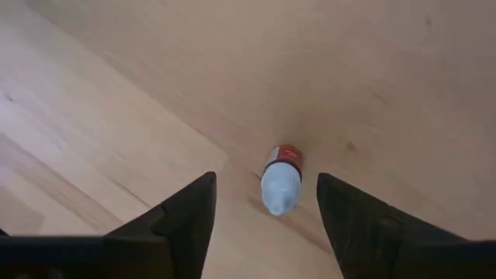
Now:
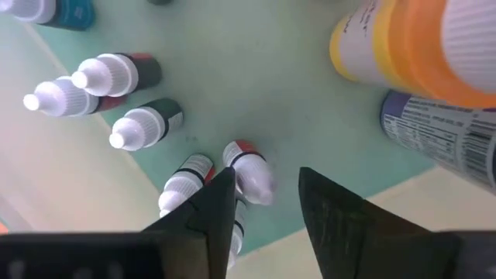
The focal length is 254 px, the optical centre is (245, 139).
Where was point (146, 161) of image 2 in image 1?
out of view
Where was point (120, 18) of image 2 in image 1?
out of view
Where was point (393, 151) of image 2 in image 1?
out of view
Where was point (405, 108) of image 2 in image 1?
out of view
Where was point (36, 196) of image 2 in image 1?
out of view
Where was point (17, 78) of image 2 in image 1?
out of view
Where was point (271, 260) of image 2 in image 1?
out of view
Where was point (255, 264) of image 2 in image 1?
out of view
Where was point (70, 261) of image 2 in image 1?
on the gripper
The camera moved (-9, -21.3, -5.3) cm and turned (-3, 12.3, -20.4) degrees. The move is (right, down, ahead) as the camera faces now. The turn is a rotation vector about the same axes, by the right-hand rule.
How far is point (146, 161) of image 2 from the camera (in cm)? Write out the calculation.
Same point in image 1: out of view, so can't triangulate
Depth ≈ 15.2 cm
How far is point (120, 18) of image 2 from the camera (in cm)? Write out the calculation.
Same point in image 1: out of view, so can't triangulate
Depth ≈ 13.1 cm
